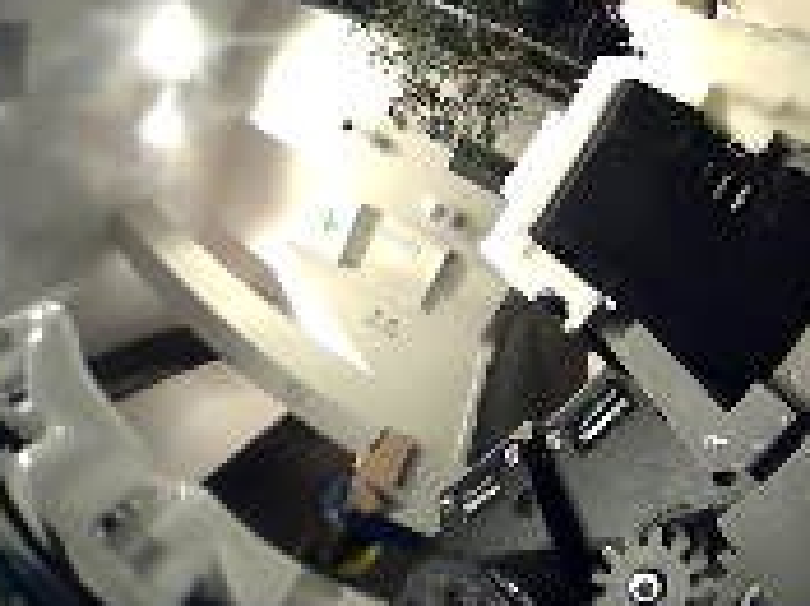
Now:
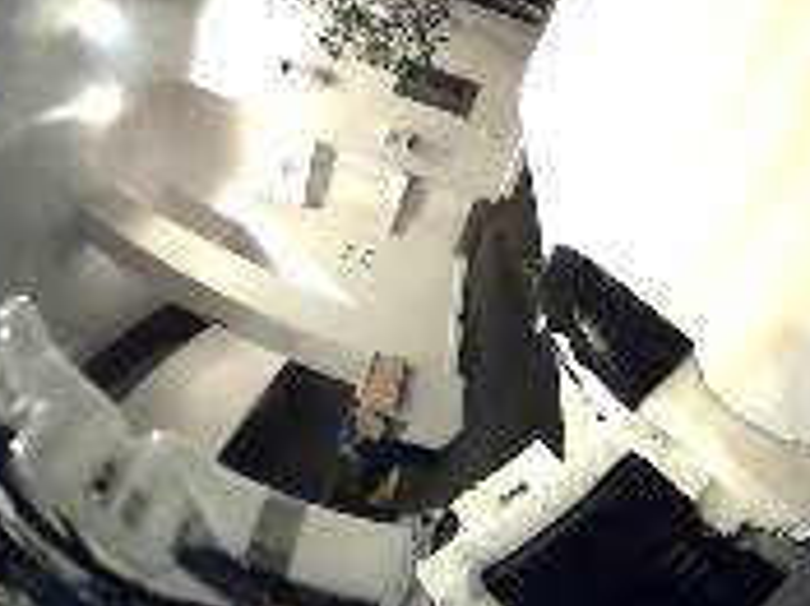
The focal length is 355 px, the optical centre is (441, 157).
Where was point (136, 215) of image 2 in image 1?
[171, 235]
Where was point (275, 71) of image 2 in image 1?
[335, 128]
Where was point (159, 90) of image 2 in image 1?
[218, 122]
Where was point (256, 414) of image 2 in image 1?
[242, 456]
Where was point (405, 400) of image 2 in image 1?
[406, 480]
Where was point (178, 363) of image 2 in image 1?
[177, 387]
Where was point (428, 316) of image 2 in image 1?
[444, 398]
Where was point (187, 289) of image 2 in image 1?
[205, 317]
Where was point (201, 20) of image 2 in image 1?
[271, 66]
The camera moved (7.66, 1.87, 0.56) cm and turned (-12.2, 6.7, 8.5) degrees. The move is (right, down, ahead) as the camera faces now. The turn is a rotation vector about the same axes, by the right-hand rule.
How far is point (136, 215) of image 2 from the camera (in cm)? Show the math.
Same point in image 1: (171, 235)
Lens distortion: too large to triangulate
Estimated depth ≈ 319.7 cm
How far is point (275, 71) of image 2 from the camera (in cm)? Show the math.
Same point in image 1: (335, 128)
Lens distortion: too large to triangulate
Estimated depth ≈ 331.3 cm
